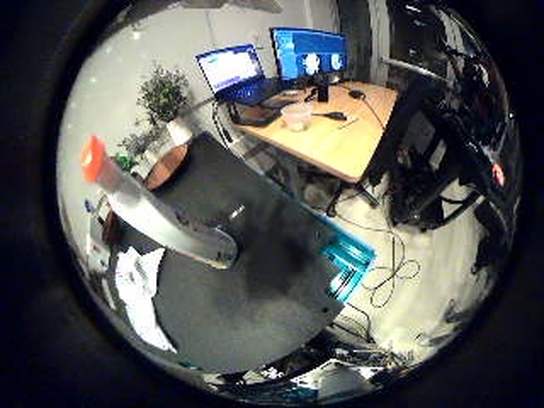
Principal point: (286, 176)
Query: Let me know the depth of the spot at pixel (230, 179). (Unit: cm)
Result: About 34.2 cm from the camera.
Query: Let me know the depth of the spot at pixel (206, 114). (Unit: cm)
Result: About 63.4 cm from the camera.
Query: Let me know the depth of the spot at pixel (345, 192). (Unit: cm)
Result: About 108.8 cm from the camera.
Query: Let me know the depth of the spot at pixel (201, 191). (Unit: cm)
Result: About 32.6 cm from the camera.
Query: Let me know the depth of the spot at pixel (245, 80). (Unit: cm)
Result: About 57.8 cm from the camera.
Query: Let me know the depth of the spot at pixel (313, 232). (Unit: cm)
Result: About 21.9 cm from the camera.
